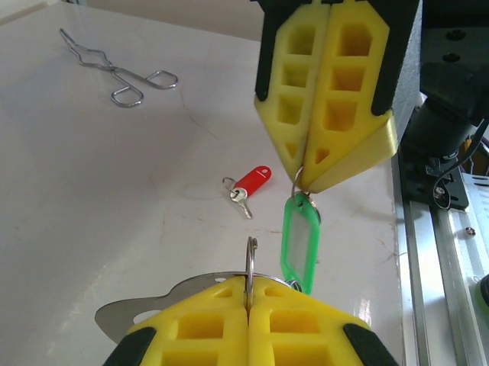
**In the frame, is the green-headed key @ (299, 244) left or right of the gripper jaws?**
right

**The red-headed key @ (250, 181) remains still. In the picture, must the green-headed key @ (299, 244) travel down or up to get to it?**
up

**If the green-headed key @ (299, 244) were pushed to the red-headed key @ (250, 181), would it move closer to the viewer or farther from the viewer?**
farther

